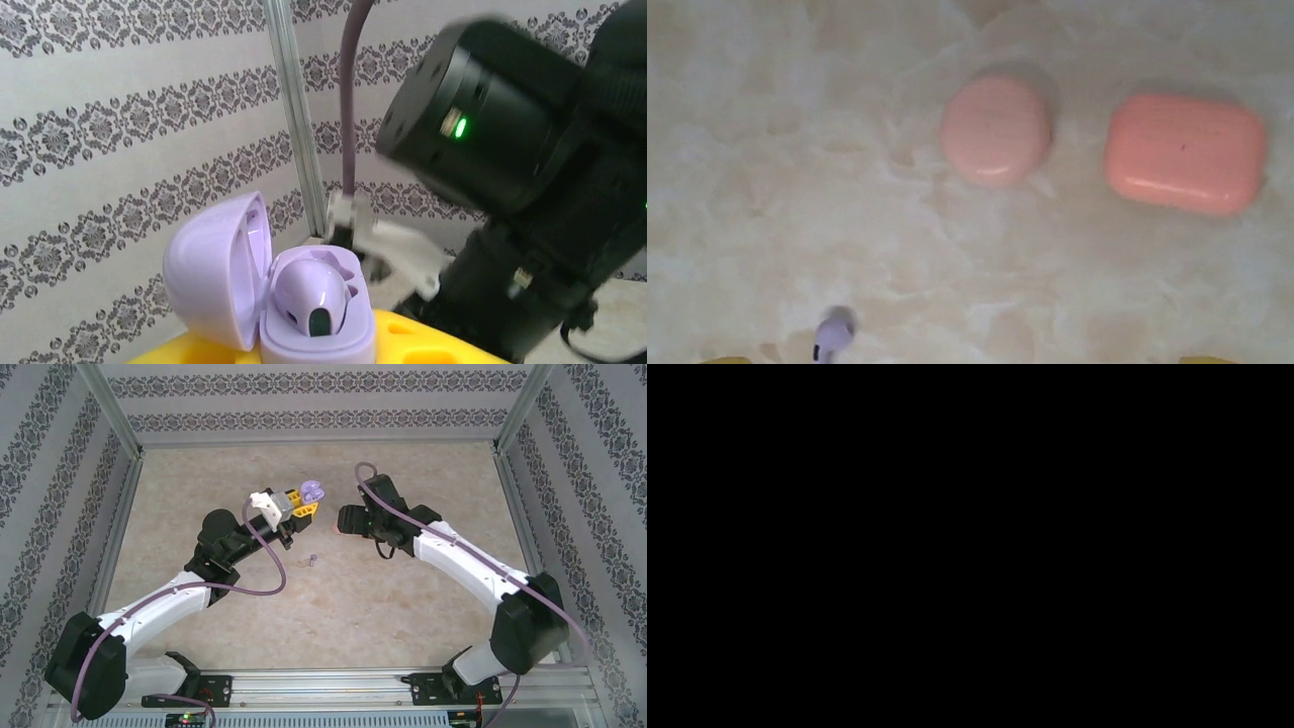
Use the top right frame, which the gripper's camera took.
Grasp planning: width of the round pale pink case at (994, 128) (centimetres)? Reply in plain English. Answer: Close to 5.0 centimetres.
